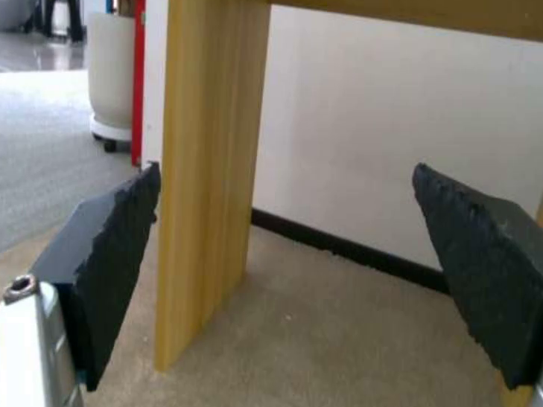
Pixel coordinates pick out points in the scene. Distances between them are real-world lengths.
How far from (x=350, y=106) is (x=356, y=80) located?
0.204ft

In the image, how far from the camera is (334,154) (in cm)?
119.2

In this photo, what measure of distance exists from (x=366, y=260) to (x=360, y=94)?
40.9 centimetres

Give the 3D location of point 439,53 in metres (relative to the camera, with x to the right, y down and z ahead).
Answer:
(0.477, -0.321, 1.030)

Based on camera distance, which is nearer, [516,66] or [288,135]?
[516,66]

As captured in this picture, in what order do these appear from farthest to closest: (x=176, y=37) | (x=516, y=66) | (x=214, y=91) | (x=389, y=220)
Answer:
(x=389, y=220), (x=516, y=66), (x=214, y=91), (x=176, y=37)

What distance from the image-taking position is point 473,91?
1016 mm

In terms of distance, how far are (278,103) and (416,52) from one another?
43.8 cm

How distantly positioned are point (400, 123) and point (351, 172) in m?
0.185

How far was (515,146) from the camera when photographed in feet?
3.292

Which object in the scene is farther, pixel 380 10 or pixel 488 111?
pixel 488 111

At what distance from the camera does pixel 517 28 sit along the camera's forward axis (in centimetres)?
71.2

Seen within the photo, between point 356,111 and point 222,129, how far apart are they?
500 mm

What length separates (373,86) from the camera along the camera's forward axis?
1.108 meters

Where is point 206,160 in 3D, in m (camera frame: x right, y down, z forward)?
(-0.142, -0.072, 0.785)

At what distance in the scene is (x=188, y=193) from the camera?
2.435 ft

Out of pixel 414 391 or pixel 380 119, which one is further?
pixel 380 119

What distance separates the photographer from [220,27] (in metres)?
0.733

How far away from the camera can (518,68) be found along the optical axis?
0.966 m

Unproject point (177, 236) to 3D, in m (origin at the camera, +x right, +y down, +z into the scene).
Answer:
(-0.191, 0.050, 0.731)

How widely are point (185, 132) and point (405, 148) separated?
0.712 metres

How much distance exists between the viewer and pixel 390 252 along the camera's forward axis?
118.3 centimetres

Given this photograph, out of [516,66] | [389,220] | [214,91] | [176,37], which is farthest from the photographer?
[389,220]
